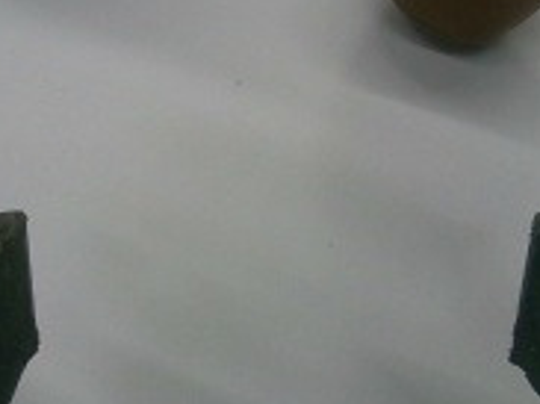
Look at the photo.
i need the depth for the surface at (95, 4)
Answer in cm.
17.3
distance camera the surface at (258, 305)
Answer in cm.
13.0
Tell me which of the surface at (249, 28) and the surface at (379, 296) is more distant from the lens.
surface at (249, 28)
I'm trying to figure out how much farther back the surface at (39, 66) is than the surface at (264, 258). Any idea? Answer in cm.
2.4
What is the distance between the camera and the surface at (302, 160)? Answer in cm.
15.0
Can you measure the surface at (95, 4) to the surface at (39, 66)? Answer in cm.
2.6
